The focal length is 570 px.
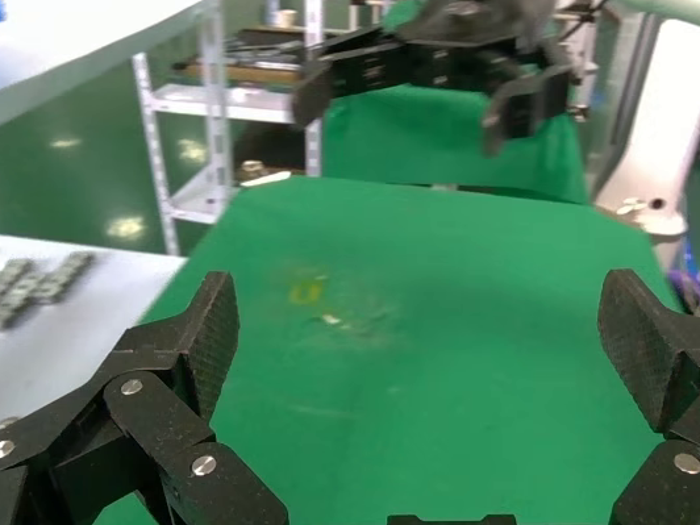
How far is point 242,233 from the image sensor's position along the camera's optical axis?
75.5cm

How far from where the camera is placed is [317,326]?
610mm

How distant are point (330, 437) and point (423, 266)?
0.287m

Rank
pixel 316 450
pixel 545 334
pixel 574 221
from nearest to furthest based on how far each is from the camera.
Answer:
1. pixel 316 450
2. pixel 545 334
3. pixel 574 221

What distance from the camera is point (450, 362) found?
57.4cm

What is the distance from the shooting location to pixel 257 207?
0.815 m

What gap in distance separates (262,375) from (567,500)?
28.5cm

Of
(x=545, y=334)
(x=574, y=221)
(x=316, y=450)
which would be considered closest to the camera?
(x=316, y=450)

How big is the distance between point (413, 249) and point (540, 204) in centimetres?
24.2

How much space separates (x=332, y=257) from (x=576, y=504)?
39.3 cm

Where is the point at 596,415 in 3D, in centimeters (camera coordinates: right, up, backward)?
(22.9, -14.2, -52.3)

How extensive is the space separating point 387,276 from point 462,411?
0.699 feet

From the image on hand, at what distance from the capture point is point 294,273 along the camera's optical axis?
0.687m

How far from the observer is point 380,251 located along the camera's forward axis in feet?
2.417

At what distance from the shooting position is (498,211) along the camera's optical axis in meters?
0.833

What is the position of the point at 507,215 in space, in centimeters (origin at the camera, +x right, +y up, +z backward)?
(23.0, 6.9, -82.4)

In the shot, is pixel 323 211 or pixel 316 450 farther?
pixel 323 211

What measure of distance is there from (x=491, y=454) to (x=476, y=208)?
0.435 meters

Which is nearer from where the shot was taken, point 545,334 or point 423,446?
point 423,446

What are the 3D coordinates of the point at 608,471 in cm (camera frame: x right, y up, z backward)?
(21.7, -17.6, -47.3)

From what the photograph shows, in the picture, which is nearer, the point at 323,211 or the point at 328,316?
the point at 328,316

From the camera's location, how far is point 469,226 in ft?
2.611

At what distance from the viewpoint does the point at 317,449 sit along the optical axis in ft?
1.572
